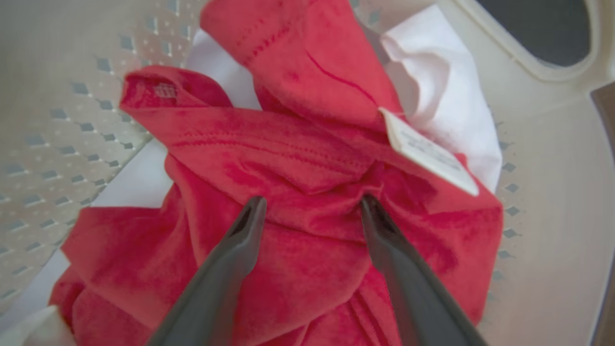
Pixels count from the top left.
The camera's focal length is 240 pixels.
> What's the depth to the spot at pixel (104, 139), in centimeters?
Estimated at 12 centimeters.
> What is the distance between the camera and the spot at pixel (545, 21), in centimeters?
That's 19 centimeters.
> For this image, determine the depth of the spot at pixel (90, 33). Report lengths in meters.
It's 0.08 meters away.
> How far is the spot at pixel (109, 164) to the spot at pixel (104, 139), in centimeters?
It's about 2 centimeters.
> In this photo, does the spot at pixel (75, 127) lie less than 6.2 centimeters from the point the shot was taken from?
no
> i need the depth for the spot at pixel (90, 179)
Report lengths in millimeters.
Approximately 124 millimeters.
